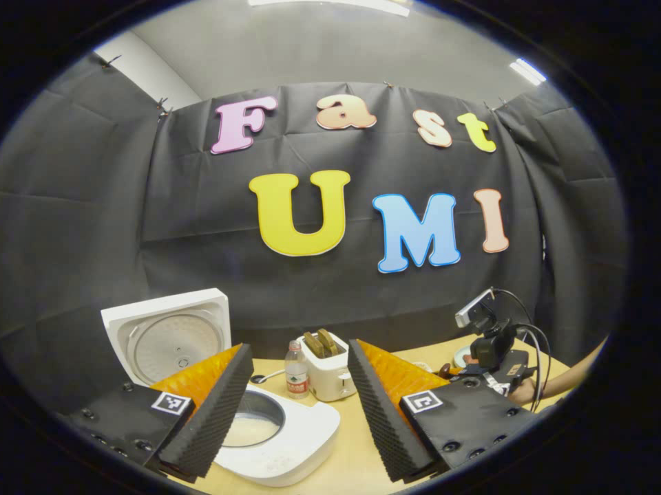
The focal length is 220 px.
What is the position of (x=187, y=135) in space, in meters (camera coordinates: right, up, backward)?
(-0.635, 0.604, -0.733)

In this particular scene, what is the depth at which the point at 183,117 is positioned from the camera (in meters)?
0.729

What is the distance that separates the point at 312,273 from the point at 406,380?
2.336 feet

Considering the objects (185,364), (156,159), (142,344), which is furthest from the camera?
(156,159)

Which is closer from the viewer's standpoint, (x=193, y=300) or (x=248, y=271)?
(x=193, y=300)

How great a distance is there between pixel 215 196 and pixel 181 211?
16.2cm

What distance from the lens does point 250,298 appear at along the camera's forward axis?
766 millimetres

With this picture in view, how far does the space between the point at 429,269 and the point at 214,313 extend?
0.776 metres

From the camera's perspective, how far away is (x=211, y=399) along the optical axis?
6.5cm

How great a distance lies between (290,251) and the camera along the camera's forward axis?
779mm

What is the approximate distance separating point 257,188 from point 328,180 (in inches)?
10.34

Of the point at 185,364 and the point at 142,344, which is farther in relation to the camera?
the point at 185,364

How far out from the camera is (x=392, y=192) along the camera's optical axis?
825 mm

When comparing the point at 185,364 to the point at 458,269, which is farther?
the point at 458,269

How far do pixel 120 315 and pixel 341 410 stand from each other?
644mm

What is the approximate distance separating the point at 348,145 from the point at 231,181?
19.54 inches

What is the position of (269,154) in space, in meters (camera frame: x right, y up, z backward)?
(-0.228, 0.421, -0.773)

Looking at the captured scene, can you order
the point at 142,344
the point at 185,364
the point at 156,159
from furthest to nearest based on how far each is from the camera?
1. the point at 156,159
2. the point at 185,364
3. the point at 142,344

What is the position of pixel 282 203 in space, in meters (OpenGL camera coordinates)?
(-0.170, 0.184, -0.769)

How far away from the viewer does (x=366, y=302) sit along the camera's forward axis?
81.7cm

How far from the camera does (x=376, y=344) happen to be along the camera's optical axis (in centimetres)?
83.6

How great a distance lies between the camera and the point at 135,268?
2.044 ft

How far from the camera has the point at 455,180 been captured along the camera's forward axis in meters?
0.835
